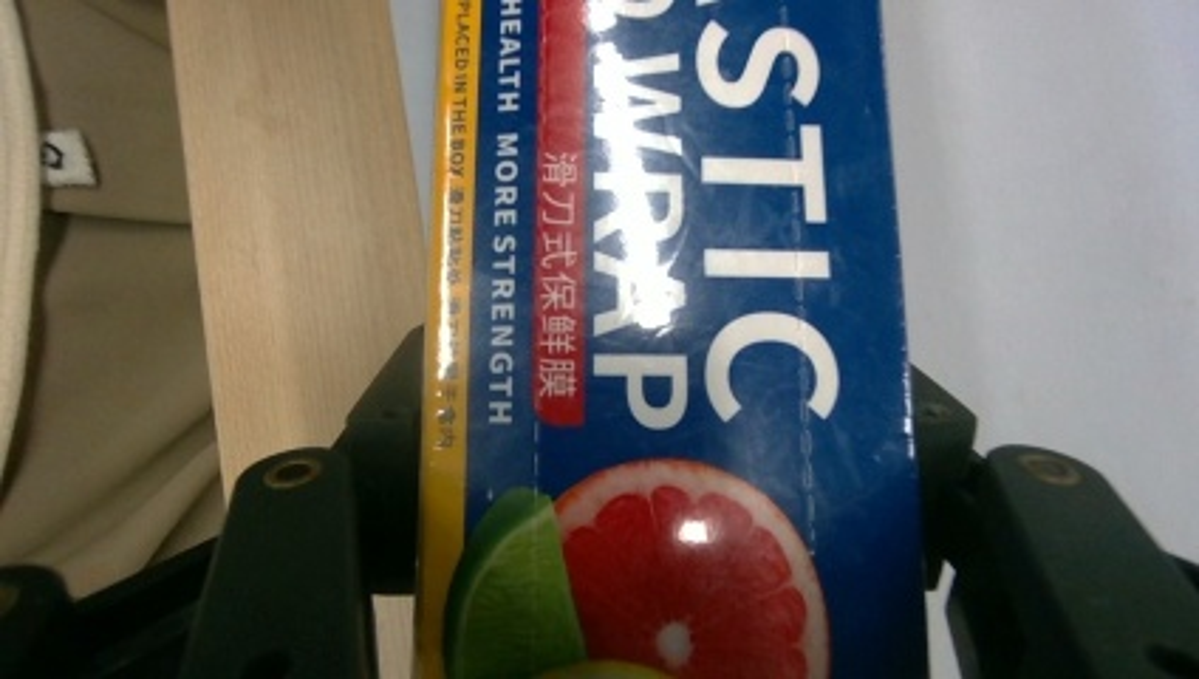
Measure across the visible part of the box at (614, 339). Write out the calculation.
Physical size ≈ 4.8 cm
Endpoints: (425, 339), (903, 339)
Apparent size = 903 − 425 = 478 px
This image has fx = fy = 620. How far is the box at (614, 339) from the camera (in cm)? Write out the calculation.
Distance from the camera = focal length × physical size / apparent size = 620 × 4.8 / 478 = 6.2 cm
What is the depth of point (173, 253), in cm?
19.2
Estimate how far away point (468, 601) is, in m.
0.058
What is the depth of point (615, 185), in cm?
6.1
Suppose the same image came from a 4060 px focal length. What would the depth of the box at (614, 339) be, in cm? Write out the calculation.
Distance from the camera = focal length × physical size / apparent size = 4060 × 4.8 / 478 = 40.8 cm
